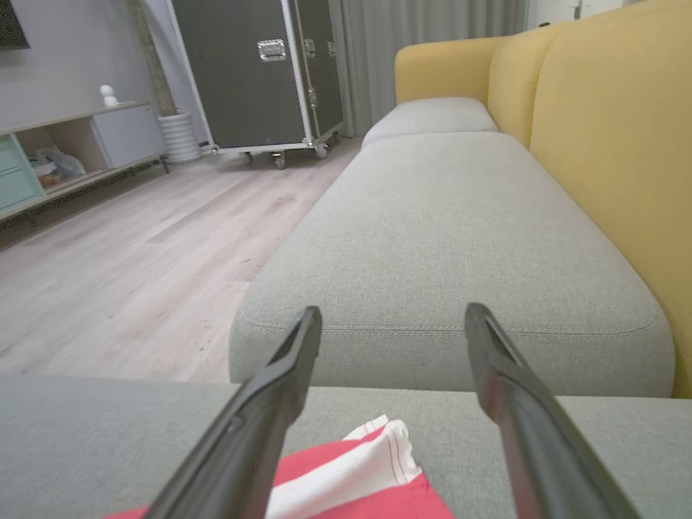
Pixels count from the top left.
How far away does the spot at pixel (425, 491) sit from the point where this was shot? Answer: 7.5 inches
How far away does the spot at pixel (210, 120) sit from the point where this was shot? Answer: 95.8 inches
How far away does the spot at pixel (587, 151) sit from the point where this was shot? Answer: 27.0 inches
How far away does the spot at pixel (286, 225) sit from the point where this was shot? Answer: 63.5 inches
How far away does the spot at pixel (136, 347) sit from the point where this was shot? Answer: 39.2 inches
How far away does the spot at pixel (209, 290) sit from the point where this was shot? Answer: 47.3 inches
